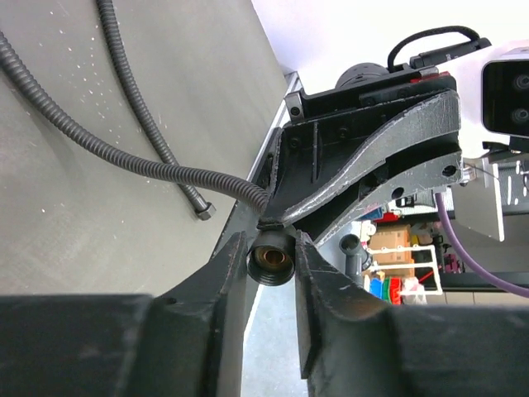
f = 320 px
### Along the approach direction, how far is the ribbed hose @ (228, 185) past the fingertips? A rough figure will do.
Approximately 0.04 m.

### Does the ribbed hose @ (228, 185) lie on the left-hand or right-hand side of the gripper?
Left.

